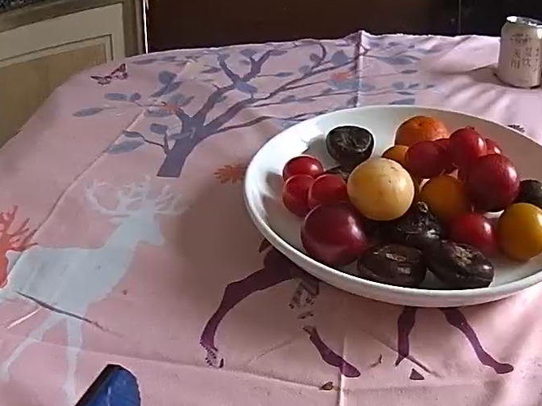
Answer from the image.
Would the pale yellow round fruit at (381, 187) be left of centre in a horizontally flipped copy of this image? Yes
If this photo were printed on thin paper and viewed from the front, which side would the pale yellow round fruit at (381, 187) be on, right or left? Right
